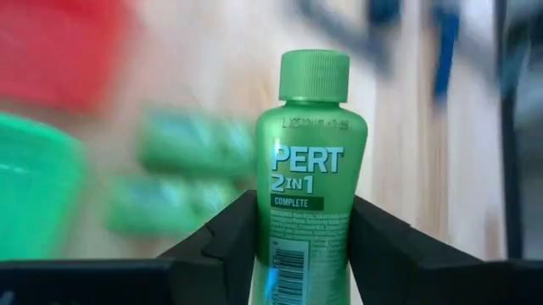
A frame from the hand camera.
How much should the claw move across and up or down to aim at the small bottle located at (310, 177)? right 0.1 cm / up 2.1 cm
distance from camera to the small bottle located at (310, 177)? 8.1 cm
